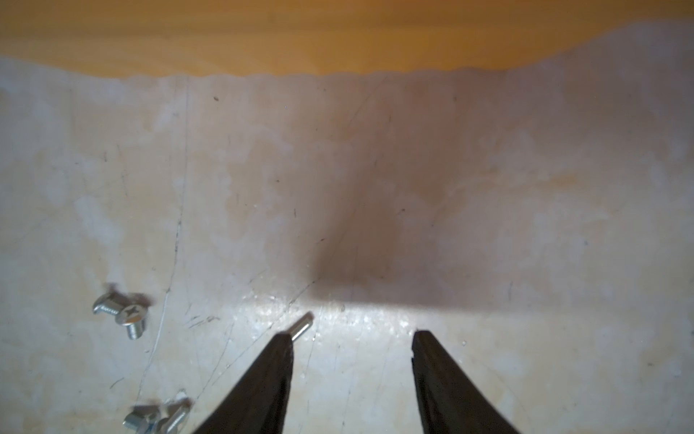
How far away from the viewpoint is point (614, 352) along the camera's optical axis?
11.9 centimetres

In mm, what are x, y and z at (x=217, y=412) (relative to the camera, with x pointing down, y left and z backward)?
(46, 33, -61)

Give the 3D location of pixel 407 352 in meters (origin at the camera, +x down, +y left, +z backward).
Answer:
(0.065, -0.030, -0.123)

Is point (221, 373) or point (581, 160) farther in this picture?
point (221, 373)

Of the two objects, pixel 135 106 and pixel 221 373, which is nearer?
pixel 135 106

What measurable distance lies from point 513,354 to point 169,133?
0.623 ft

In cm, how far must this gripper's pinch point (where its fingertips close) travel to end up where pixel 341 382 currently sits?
4.5

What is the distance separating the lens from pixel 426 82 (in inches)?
3.98

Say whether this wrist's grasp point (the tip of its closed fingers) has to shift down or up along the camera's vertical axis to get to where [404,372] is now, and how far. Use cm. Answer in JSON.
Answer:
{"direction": "down", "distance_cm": 2.5}

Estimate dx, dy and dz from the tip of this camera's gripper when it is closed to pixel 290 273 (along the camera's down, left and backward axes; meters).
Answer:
(-0.024, 0.029, -0.022)

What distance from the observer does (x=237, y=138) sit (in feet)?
0.351

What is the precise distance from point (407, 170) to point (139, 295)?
0.468 feet

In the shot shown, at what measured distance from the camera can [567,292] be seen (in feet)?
0.377

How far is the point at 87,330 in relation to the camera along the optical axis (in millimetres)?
126

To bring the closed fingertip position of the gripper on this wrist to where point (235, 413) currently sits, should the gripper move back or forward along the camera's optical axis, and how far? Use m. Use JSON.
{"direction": "back", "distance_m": 0.034}

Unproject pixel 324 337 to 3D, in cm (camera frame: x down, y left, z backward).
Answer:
(5.8, 1.2, -12.3)

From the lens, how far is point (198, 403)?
0.132 meters

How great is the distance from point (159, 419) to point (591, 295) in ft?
0.748

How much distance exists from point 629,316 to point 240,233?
18.9cm

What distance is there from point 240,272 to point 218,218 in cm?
2.6

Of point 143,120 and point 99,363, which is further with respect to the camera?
point 99,363

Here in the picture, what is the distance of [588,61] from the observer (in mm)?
98

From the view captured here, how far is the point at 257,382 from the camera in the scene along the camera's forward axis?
7.1 centimetres

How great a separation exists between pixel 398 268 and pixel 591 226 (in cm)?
8.8

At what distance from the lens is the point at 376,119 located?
10.4cm
